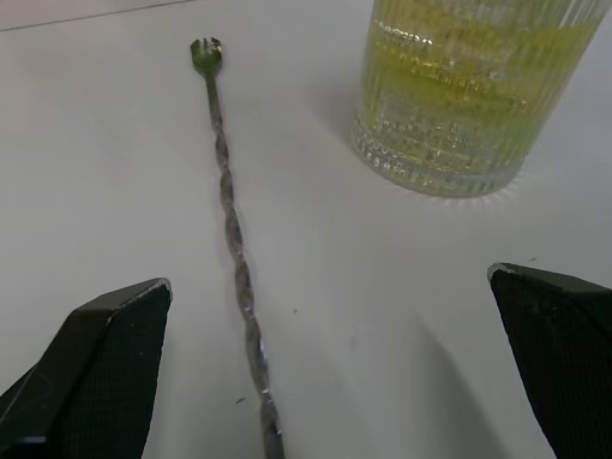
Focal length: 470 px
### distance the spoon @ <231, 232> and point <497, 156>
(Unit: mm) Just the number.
91

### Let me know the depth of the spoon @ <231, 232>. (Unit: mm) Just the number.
149

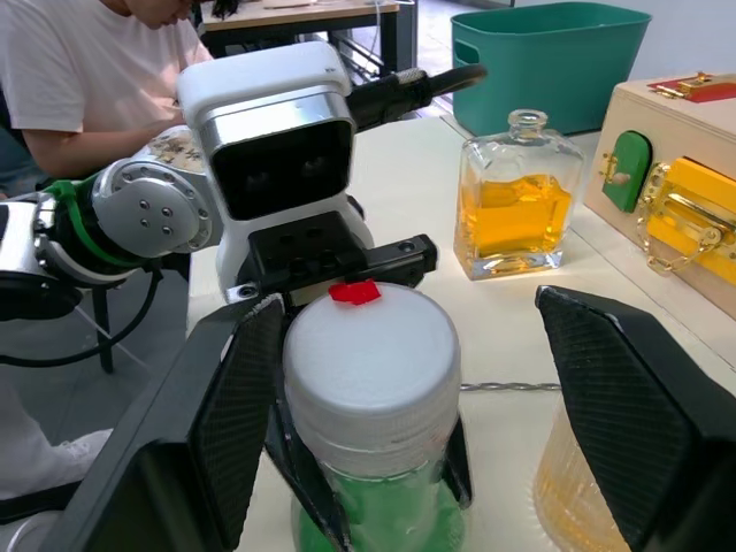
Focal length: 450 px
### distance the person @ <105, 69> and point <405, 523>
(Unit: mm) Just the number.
1055

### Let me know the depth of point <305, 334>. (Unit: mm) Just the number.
105

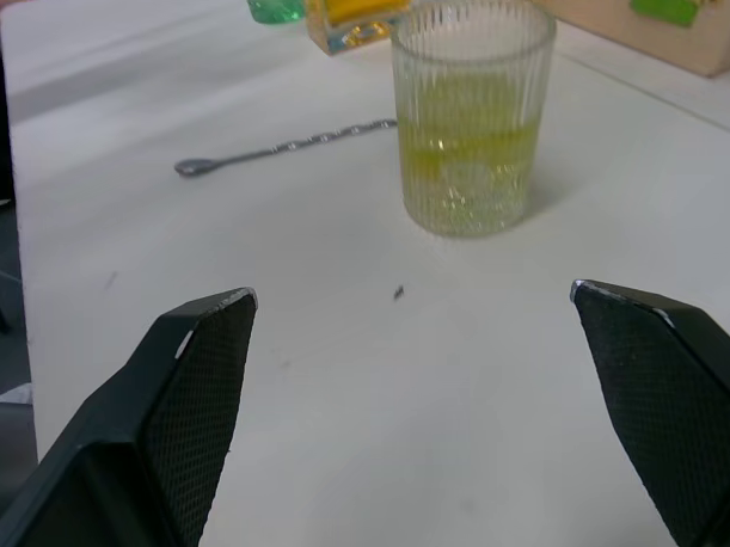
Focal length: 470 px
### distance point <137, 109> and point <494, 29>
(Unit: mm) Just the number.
285

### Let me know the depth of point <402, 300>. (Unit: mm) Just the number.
218

